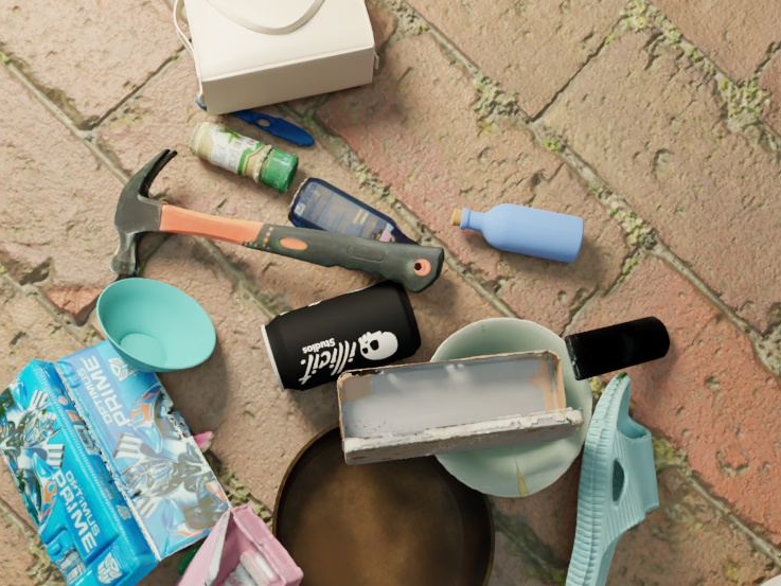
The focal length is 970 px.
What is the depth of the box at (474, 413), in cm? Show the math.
Opposite edges: (341, 440), (580, 410)
Real size across the view ≈ 22.4 cm
Size in pixels = √((580 - 341)² + (440 - 410)²) = 241 px
Distance = focal length · real size / size in pixels = 970 · 22.4 / 241 = 90.2 cm
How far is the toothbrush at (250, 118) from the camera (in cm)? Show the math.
Opposite edges: (197, 97), (314, 142)
Real size across the view ≈ 13.1 cm
Size in pixels = √((314 - 197)² + (142 - 97)²) = 125 px
Distance = focal length · real size / size in pixels = 970 · 13.1 / 125 = 101.7 cm
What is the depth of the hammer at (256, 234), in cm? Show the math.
Opposite edges: (117, 232), (441, 249)
Real size across the view ≈ 31.9 cm
Size in pixels = √((441 - 117)² + (249 - 232)²) = 324 px
Distance = focal length · real size / size in pixels = 970 · 31.9 / 324 = 95.5 cm
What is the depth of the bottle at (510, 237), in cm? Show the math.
Opposite edges: (453, 215), (582, 241)
Real size across the view ≈ 13.5 cm
Size in pixels = √((582 - 453)² + (241 - 215)²) = 132 px
Distance = focal length · real size / size in pixels = 970 · 13.5 / 132 = 99.2 cm
